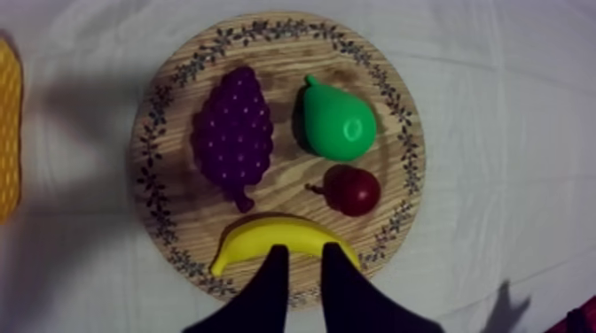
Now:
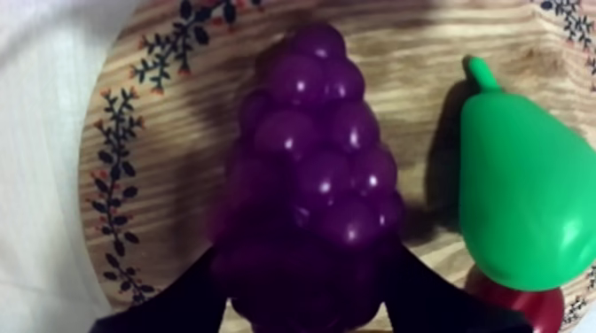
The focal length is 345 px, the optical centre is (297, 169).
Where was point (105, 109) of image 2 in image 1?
[156, 93]
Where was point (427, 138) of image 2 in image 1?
[290, 109]
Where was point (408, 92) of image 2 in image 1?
[280, 91]
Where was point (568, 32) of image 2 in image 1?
[356, 60]
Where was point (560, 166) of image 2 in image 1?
[339, 100]
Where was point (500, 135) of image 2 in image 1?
[315, 96]
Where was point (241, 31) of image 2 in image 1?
[216, 66]
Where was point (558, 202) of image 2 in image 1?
[338, 111]
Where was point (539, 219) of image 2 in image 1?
[331, 117]
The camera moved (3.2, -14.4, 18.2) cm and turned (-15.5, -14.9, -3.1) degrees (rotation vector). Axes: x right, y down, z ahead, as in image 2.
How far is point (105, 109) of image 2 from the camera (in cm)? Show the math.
In image 1: (156, 93)
Lens distortion: too large to triangulate
Depth: about 13.5 cm
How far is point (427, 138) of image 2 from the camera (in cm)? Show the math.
In image 1: (290, 109)
Lens distortion: too large to triangulate
Depth: about 14.5 cm
